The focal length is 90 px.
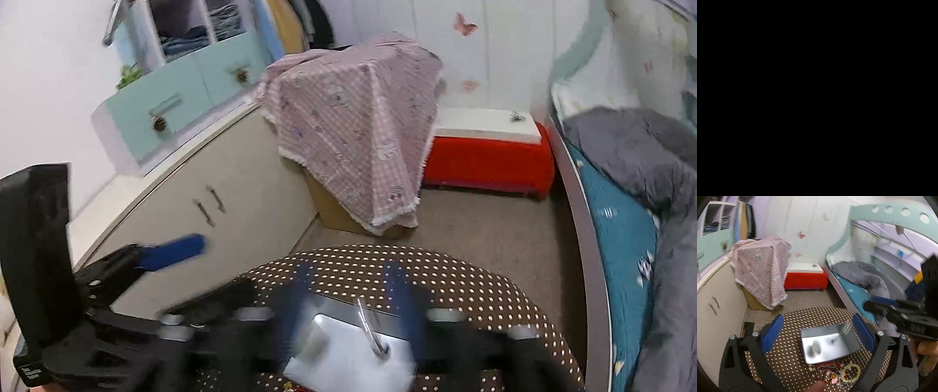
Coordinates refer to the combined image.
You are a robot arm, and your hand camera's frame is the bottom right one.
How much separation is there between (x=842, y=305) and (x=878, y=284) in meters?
0.687

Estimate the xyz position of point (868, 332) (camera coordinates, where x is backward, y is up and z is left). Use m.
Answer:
(-0.072, -0.041, -0.048)

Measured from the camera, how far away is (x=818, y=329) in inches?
8.97

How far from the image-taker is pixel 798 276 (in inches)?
52.63

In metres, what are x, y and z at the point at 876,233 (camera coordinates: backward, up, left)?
(-1.462, 1.225, -1.280)

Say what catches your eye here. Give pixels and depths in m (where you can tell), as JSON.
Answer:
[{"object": "pale jade pendant", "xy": [816, 347]}, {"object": "round brown polka-dot table", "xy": [787, 360], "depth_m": 0.185}, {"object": "grey duvet", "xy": [862, 277], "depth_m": 1.130}, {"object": "thin chain necklace", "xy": [845, 327]}, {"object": "beige cabinet", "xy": [716, 301]}]

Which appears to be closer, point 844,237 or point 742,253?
point 742,253

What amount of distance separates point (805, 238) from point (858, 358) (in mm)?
1571

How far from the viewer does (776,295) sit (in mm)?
833

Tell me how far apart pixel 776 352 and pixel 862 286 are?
3.961ft

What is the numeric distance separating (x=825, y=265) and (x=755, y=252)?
1.204m

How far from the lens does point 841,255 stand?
5.489ft

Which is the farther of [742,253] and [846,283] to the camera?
[846,283]

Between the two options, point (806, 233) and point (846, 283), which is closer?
point (846, 283)

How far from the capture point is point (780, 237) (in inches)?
46.88

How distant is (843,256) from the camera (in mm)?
1699

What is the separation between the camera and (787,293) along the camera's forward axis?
1428 millimetres

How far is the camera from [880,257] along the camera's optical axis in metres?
1.592
